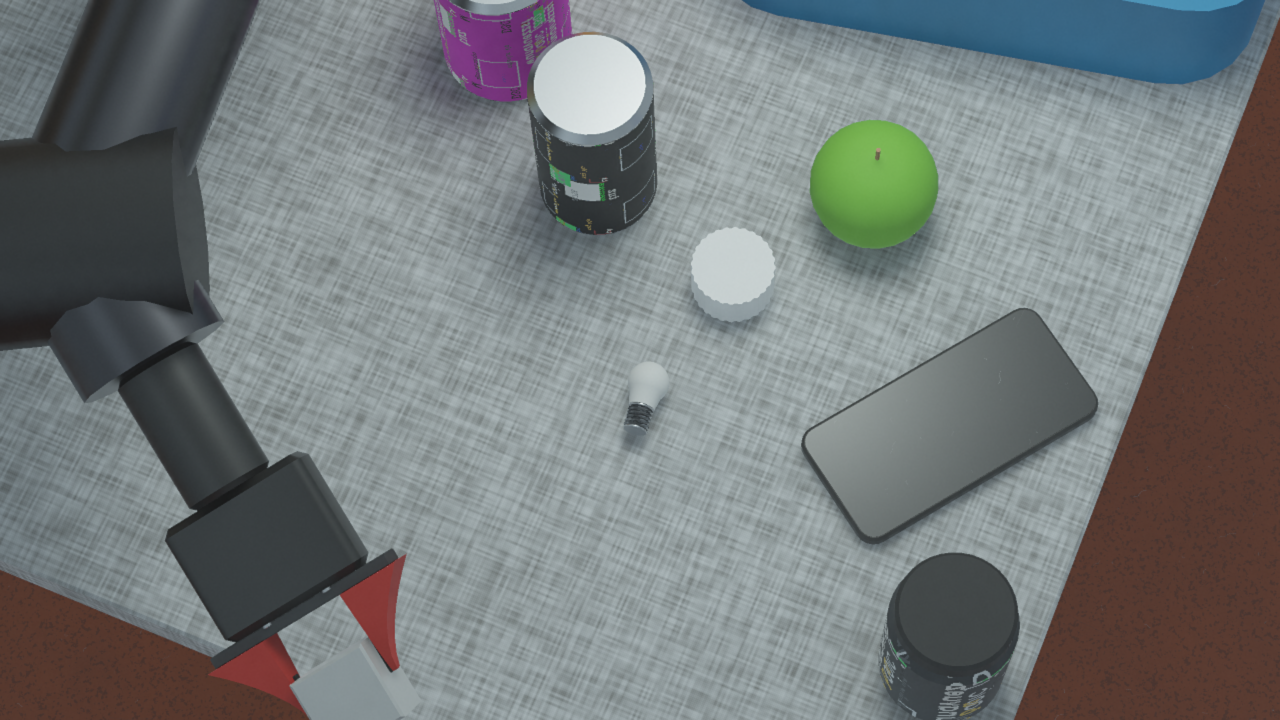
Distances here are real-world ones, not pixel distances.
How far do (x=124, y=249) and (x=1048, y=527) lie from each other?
511 mm

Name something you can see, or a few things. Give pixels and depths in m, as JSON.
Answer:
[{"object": "cap", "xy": [733, 274], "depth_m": 1.468}, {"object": "phone", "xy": [948, 425], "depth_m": 1.451}]

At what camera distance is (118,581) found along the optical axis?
1439 millimetres

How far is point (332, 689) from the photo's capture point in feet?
4.21

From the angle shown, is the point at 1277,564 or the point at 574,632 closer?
the point at 574,632

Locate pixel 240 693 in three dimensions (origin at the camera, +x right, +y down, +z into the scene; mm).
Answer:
(-350, 292, 2370)

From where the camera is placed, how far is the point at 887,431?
145.1 cm

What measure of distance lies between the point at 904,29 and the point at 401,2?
29.0cm

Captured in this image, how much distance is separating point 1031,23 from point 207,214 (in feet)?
1.55

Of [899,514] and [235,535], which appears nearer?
[235,535]

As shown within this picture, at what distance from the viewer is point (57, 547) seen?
1447mm

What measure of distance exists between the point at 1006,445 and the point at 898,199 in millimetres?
144

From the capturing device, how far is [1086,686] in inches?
92.68

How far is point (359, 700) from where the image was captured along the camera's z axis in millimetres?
1282

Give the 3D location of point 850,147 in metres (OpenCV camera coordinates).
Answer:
(0.113, -0.114, 1.453)

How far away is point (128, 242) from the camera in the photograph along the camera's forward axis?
4.117ft

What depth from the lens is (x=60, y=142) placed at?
127.7 centimetres
